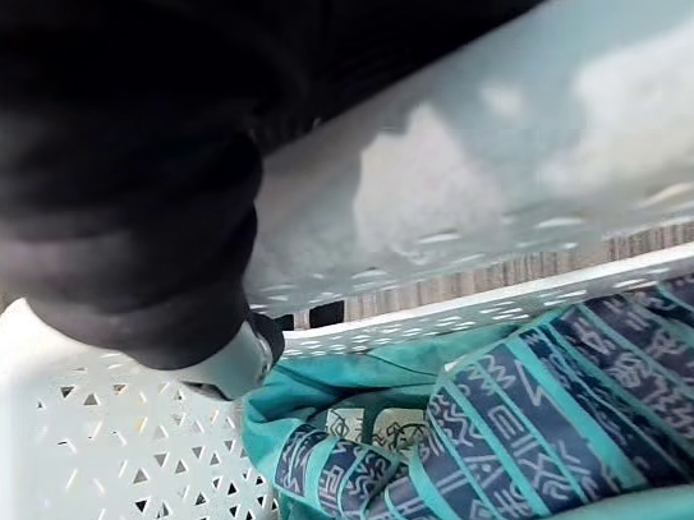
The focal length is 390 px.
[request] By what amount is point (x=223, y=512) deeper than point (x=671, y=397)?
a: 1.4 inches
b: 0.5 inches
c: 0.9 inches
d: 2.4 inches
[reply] d
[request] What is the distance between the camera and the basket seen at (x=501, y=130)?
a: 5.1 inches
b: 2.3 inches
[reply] b
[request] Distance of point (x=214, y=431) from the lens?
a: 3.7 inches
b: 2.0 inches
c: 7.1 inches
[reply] c
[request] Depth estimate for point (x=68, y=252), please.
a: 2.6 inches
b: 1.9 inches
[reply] b
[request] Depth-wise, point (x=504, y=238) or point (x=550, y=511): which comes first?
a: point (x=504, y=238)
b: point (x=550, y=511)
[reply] a
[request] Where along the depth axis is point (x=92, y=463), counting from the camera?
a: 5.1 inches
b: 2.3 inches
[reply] a
